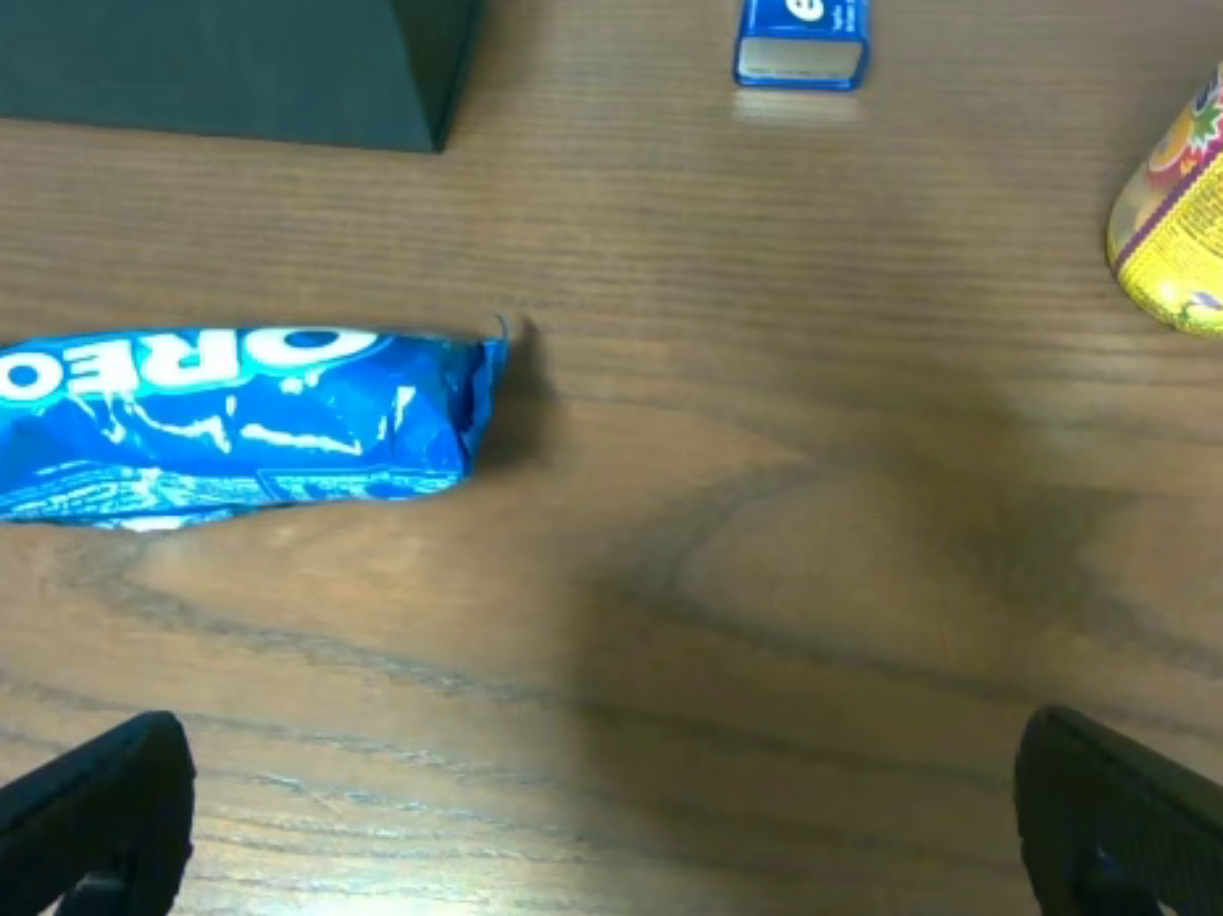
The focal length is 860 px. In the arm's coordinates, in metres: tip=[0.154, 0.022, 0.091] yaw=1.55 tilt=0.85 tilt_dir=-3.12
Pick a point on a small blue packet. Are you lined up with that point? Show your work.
Small blue packet: pixel (800, 48)
Spot straight below the gripper: (616, 811)
Gap right in the picture ~ 0.056 m
Gap up in the picture ~ 0.207 m
Picture right, in the arm's axes = (cos(yaw), sin(yaw)) = (cos(1.55), sin(1.55)) = (0.021, 1.000)
Picture up, in the arm's axes = (-sin(yaw), cos(yaw)) = (-1.000, 0.021)
Move = gap right * picture right + gap up * picture up = 0.056 * (0.021, 1.000) + 0.207 * (-1.000, 0.021) = (-0.206, 0.060) m
Target = tip + move = (0.154, 0.022) + (-0.206, 0.060) = (-0.052, 0.082) m
Length of the move = sqrt((-0.206)**2 + 0.060**2) = 0.215 m
Lined up (within 0.02 m)? 0.215 >= 0.02, so no
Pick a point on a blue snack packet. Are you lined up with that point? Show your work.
Blue snack packet: pixel (145, 430)
Spot straight below the gripper: (616, 811)
Gap right in the picture ~ -0.100 m
Gap up in the picture ~ 0.073 m
Picture right, in the arm's axes = (cos(yaw), sin(yaw)) = (cos(1.55), sin(1.55)) = (0.021, 1.000)
Picture up, in the arm's axes = (-sin(yaw), cos(yaw)) = (-1.000, 0.021)
Move = gap right * picture right + gap up * picture up = -0.100 * (0.021, 1.000) + 0.073 * (-1.000, 0.021) = (-0.075, -0.098) m
Target = tip + move = (0.154, 0.022) + (-0.075, -0.098) = (0.079, -0.076) m
Length of the move = sqrt((-0.075)**2 + (-0.098)**2) = 0.123 m
Lined up (within 0.02 m)? 0.123 >= 0.02, so no
